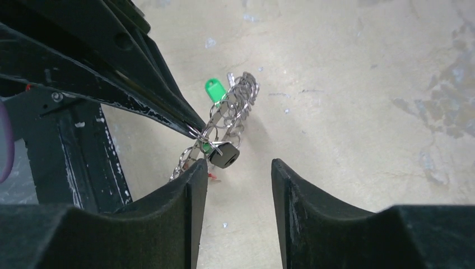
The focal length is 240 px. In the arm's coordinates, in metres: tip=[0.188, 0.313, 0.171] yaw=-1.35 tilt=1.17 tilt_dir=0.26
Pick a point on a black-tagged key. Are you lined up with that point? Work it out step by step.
Black-tagged key: pixel (222, 161)
Spot straight below the gripper: (250, 185)
Offset right in the picture ~ -0.018 m
Offset up in the picture ~ 0.009 m
Picture right, in the arm's axes = (cos(yaw), sin(yaw)) = (cos(-1.35), sin(-1.35)) = (0.219, -0.976)
Picture up, in the arm's axes = (-sin(yaw), cos(yaw)) = (0.976, 0.219)
Move = offset right * picture right + offset up * picture up = -0.018 * (0.219, -0.976) + 0.009 * (0.976, 0.219) = (0.005, 0.020) m
Goal = tip + move = (0.188, 0.313) + (0.005, 0.020) = (0.193, 0.333) m
Distance to move = sqrt(0.005**2 + 0.020**2) = 0.021 m
Lined up (within 0.02 m)? 0.021 >= 0.02, so no
